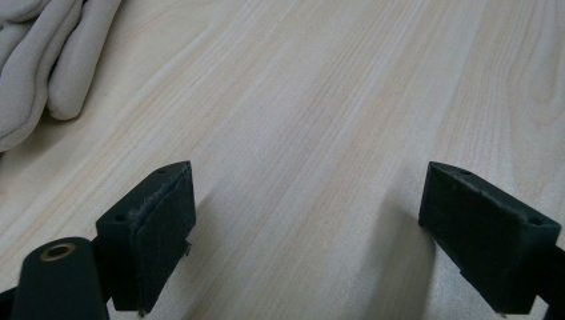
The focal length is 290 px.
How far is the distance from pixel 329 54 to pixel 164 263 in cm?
11.8

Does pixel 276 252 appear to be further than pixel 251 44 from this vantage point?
No

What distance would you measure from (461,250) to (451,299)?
0.087ft

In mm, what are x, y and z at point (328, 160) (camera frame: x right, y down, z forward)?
(18, 0, 114)

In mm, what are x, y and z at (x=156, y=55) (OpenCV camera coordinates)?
(-62, -52, 142)

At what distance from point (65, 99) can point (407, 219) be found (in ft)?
0.46

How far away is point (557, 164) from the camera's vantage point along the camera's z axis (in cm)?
11.4

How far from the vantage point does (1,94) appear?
104 mm

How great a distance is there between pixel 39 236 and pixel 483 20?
225 millimetres

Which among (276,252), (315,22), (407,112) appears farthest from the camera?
(315,22)

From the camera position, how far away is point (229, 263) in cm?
9.6

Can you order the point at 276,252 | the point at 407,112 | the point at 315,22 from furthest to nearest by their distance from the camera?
the point at 315,22
the point at 407,112
the point at 276,252

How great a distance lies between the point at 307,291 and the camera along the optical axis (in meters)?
0.09

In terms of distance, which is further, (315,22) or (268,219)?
(315,22)

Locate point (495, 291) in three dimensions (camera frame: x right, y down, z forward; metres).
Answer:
(0.049, 0.030, 0.066)

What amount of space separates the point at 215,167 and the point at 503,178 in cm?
11.2

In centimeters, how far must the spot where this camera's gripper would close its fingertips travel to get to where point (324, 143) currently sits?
1.7

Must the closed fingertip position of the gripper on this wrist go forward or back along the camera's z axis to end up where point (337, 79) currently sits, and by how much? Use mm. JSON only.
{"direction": "forward", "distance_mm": 21}

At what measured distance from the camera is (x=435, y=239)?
3.58 inches

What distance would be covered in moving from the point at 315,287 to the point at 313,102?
0.07 m

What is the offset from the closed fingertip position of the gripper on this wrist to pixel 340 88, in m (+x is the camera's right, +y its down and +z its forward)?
(0.017, -0.040, 0.018)

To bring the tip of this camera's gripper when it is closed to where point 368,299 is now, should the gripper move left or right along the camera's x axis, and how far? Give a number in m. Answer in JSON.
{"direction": "right", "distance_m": 0.018}

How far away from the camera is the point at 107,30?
5.54 inches

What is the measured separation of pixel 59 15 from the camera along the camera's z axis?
0.13 metres

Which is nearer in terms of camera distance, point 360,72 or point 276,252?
point 276,252

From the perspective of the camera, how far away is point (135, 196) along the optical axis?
6.6 cm

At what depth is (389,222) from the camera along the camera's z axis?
0.10 meters
